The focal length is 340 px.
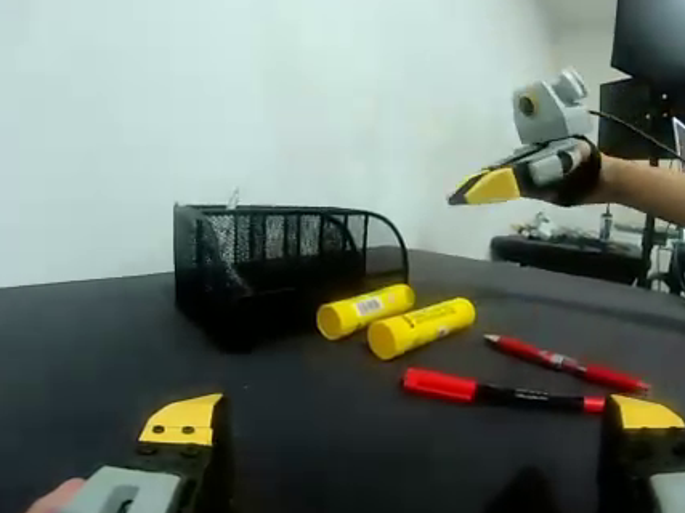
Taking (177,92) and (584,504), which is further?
(177,92)

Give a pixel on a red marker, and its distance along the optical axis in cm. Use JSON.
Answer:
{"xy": [501, 393], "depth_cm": 17.5}

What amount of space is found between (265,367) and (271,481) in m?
0.10

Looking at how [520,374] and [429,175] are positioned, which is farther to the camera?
[429,175]

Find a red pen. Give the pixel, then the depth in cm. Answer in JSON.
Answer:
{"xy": [567, 367], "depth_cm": 20.0}

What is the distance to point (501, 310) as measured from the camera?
0.36 m

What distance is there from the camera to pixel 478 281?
50.4 centimetres

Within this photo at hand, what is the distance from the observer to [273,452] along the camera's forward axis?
13.6 cm

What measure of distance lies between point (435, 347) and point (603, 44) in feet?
8.41

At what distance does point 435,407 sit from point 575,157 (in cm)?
25.8

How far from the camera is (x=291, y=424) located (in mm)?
160

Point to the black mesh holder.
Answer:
(286, 265)

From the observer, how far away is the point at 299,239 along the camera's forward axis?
36.2 cm

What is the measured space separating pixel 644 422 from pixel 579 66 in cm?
255.4

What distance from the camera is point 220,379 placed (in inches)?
7.77

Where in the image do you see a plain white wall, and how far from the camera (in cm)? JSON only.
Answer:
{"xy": [210, 42], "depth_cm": 43.3}

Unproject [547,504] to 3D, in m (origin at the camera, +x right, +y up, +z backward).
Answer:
(0.077, -0.104, -0.092)

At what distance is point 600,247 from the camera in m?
1.10

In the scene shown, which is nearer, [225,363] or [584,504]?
[584,504]

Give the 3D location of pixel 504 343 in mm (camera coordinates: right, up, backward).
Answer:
(129, -73, -246)

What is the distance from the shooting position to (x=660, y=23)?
30.8 centimetres

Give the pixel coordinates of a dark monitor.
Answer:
[684, 36]
